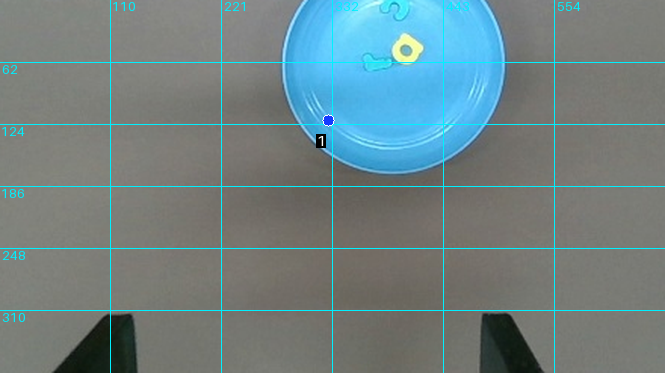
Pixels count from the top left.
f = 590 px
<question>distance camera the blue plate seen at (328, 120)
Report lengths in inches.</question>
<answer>21.5 in</answer>
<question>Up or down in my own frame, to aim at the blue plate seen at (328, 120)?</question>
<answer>up</answer>
